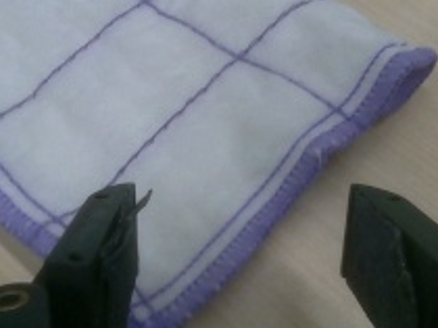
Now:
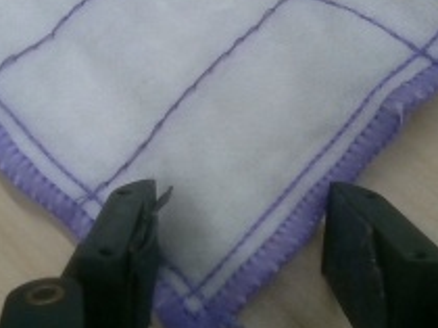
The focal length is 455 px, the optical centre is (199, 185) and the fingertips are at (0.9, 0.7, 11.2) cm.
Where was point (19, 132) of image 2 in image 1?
[2, 176]
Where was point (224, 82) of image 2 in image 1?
[177, 136]
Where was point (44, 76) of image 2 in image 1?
[26, 130]
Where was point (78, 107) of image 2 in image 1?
[53, 156]
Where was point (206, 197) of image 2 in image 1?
[162, 227]
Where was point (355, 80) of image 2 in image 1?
[284, 131]
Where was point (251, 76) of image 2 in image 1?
[199, 130]
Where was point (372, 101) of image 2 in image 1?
[297, 147]
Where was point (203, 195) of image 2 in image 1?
[159, 226]
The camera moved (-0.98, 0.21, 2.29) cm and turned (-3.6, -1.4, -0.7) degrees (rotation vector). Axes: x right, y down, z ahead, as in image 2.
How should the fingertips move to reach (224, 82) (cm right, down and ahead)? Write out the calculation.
In image 1: (177, 136)
Lens distortion: small
Corrected for the turn = (177, 136) rotated by (3.6, 1.4, 0.7) degrees = (189, 107)
Shift in x = 189 - 224 = -35 px
Pixels from centre = 189 - 199 = -10 px
Depth = (focal length * move right - pixels from centre * move ahead) / shift = (455 * (-0.98) - (-10) * 2.29) / (-35) = (-445.9 - (-22.9)) / (-35) = -423 / (-35) = 12.1 cm
Right of the camera = (x - centre x) * depth / focal length = (224 - 199) * 12.1 / 455 = 0.7 cm
Down from the camera = (y - centre y) * depth / focal length = (82 - 185) * 12.1 / 455 = -2.7 cm
Offset = (right, down, depth) - fingertips = (0.7, -2.7, 12.1) - (0.9, 0.7, 11.2) = (-0.2, -3.4, 0.9) cm
Would the fingertips close on that exact spot? no
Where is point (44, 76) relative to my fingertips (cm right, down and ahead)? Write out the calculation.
In image 1: (26, 130)
Lens distortion: small
Corrected for the turn = (26, 130) rotated by (3.6, 1.4, 0.7) degrees = (38, 99)
Shift in y = 99 - 76 = 23 px
Pixels from centre = 99 - 185 = -86 px
Depth = (focal length * move down - pixels from centre * move ahead) / shift = (455 * 0.21 - (-86) * 2.29) / 23 = (95.55 - (-196.94)) / 23 = 292.49 / 23 = 12.7 cm
Right of the camera = (x - centre x) * depth / focal length = (44 - 199) * 12.7 / 455 = -4.3 cm
Down from the camera = (y - centre y) * depth / focal length = (76 - 185) * 12.7 / 455 = -3.0 cm
Offset = (right, down, depth) - fingertips = (-4.3, -3.0, 12.7) - (0.9, 0.7, 11.2) = (-5.2, -3.7, 1.5) cm
Would the fingertips close on that exact spot? no
